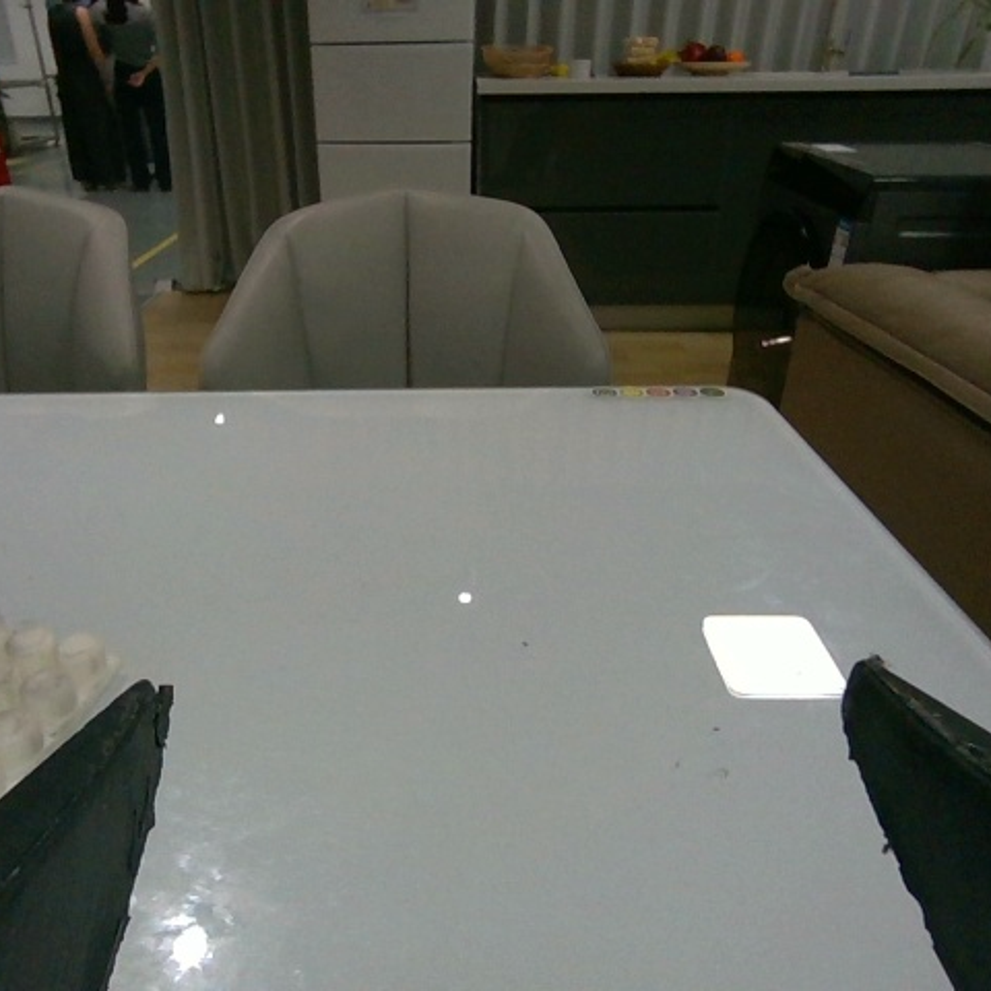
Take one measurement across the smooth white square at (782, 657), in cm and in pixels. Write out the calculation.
Real size ≈ 7.2 cm
Edge pixels: (715, 657), (830, 657)
Size in pixels = 830 - 715 = 115 px
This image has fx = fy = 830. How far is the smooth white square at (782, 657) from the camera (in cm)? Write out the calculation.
Distance = focal length · real size / size in pixels = 830 · 7.2 / 115 = 52.0 cm
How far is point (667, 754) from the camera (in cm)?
43.9
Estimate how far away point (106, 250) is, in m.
1.01
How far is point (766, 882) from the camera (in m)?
0.37
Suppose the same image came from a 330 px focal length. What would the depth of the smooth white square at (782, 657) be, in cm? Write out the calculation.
Distance = focal length · real size / size in pixels = 330 · 7.2 / 115 = 20.7 cm
